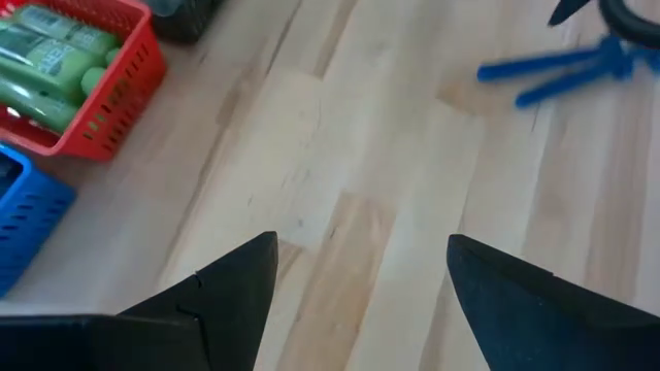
For a straight-on approach to the red basket located at (116,103), shift the end effector 6 in left and 1 in up.
For alignment with the blue basket located at (37,199), the direction of travel is left.
The camera depth at the blue basket located at (37,199) is 8 in.
The approach depth from the fingertips to the red basket located at (116,103) is about 5 in.
